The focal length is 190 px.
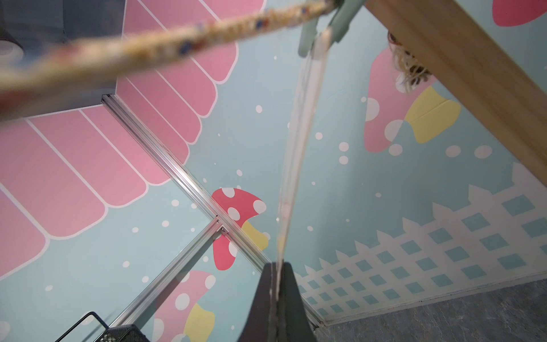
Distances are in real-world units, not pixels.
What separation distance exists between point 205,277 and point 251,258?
14.4 cm

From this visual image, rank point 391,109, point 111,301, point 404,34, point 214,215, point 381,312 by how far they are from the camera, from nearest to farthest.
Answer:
point 404,34 < point 391,109 < point 111,301 < point 381,312 < point 214,215

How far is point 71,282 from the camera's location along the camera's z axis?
0.37 m

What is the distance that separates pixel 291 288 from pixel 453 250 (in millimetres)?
479

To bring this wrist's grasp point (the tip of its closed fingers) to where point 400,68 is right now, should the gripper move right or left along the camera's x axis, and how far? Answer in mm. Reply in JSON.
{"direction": "right", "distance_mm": 96}

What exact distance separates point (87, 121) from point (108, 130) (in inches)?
2.11

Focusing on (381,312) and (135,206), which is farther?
(135,206)

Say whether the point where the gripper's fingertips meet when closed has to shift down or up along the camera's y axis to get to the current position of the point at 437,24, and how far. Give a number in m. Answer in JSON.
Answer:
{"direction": "up", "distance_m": 0.126}

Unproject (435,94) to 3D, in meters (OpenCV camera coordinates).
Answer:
(0.251, -0.106, 0.302)

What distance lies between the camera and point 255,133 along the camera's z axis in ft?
1.51

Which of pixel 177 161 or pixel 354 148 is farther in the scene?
pixel 177 161

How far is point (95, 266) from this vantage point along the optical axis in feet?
1.33

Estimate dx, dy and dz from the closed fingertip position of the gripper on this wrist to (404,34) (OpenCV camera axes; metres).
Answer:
(0.079, -0.126, 0.023)

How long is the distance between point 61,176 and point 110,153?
11.5cm

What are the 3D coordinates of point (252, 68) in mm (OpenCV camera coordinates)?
(-50, -191, 402)

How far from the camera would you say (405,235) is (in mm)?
408

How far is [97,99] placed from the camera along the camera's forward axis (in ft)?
1.99

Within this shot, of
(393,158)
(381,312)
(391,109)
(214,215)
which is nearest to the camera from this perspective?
(391,109)

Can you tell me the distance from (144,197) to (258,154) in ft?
1.15

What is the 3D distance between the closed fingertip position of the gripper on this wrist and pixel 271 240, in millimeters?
510

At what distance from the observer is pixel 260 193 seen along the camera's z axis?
52.6cm

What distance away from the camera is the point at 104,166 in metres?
0.52

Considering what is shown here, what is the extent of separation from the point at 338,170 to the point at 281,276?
0.36 metres

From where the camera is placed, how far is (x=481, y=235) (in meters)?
0.35

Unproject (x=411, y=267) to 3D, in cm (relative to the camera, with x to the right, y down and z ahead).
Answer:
(30.5, 21.5, 43.2)

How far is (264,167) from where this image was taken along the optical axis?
487mm

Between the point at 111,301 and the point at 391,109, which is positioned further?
the point at 111,301
